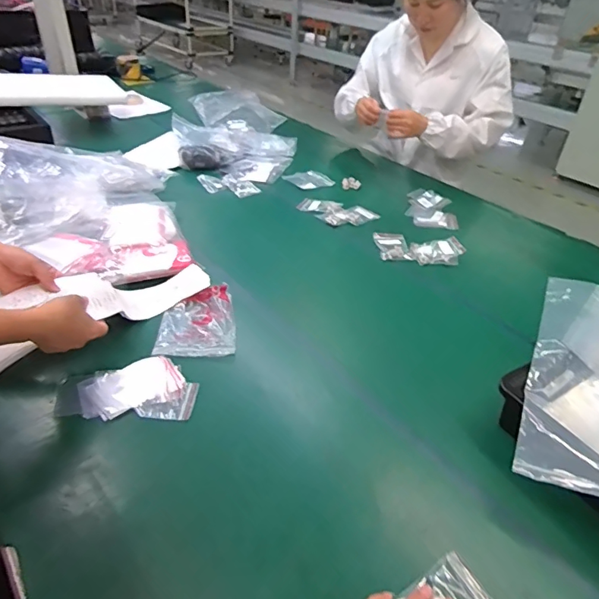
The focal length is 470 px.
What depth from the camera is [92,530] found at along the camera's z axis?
522mm

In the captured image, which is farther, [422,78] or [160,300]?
[422,78]

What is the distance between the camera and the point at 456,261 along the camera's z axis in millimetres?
1016

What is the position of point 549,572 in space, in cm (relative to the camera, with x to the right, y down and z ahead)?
(28.3, 31.0, 53.6)

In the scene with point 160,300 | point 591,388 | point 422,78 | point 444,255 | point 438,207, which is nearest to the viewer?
point 591,388

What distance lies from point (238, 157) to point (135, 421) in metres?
0.967

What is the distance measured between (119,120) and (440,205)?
4.071 feet

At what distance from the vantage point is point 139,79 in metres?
2.188

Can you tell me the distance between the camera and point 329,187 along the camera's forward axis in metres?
1.302

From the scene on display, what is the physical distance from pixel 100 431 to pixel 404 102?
1301 millimetres

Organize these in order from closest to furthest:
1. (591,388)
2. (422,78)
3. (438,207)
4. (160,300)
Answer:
(591,388) < (160,300) < (438,207) < (422,78)

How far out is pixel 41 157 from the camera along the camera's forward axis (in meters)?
1.031

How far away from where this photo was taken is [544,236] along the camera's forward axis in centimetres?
116.9

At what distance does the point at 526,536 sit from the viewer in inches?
22.38

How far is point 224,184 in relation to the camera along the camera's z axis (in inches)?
50.32

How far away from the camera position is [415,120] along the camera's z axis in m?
1.310

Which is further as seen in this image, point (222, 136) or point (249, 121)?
point (249, 121)

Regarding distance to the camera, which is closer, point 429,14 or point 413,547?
point 413,547

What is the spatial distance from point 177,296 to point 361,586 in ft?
1.773

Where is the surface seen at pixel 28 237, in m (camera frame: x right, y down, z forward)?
(-0.575, -0.130, 1.003)

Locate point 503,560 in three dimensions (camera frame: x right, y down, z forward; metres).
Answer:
(0.234, 0.299, 0.543)

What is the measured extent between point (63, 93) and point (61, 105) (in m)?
0.042

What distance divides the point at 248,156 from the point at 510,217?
0.762 meters
